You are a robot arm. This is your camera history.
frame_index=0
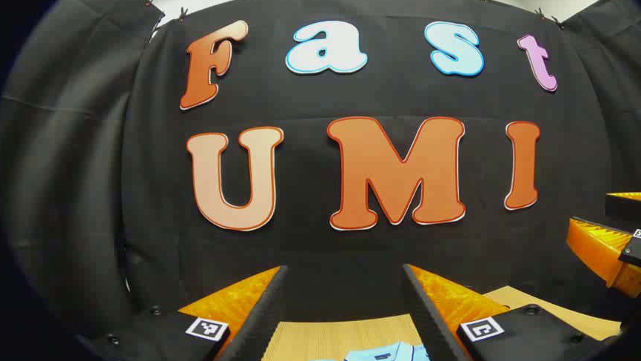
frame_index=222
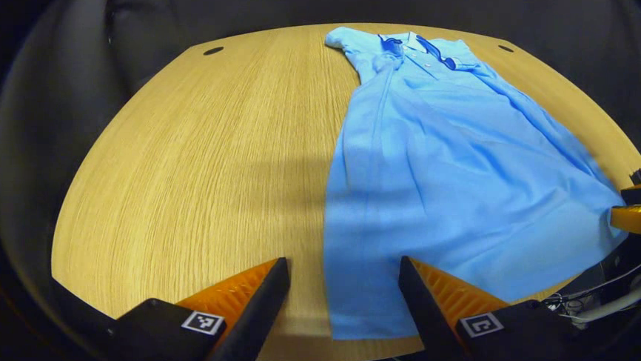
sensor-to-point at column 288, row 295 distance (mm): 152
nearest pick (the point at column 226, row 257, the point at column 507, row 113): point at column 226, row 257
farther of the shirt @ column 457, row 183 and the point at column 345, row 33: point at column 345, row 33
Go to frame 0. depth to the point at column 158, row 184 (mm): 658
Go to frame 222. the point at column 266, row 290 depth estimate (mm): 114
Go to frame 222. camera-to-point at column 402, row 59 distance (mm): 328
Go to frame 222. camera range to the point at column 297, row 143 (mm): 244
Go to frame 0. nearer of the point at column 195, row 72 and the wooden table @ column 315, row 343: wooden table @ column 315, row 343
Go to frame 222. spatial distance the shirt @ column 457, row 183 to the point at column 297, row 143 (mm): 163
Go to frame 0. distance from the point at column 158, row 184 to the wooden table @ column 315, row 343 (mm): 730
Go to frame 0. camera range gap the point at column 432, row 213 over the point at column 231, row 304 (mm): 477
